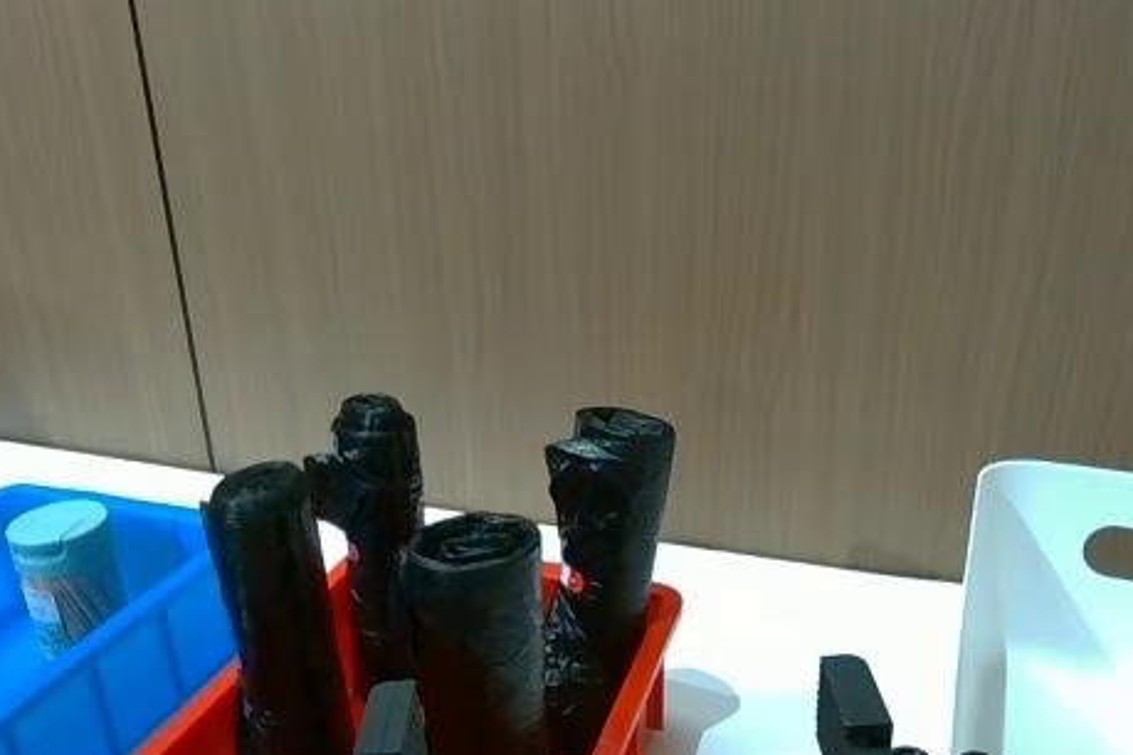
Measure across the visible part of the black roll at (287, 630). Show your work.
Real size ≈ 3.7 cm
Opposite edges: (235, 638), (333, 624)
Apparent size = √((333 − 235)² + (638 − 624)²) = 99 px
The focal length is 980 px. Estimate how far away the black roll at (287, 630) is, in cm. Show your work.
Distance from the camera = focal length × real size ÷ apparent size = 980 × 3.7 ÷ 99 = 36.6 cm
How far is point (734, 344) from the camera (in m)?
0.60
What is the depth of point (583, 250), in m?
0.61
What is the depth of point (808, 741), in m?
0.48
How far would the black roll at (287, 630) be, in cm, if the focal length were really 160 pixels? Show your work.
Distance from the camera = focal length × real size ÷ apparent size = 160 × 3.7 ÷ 99 = 6.0 cm
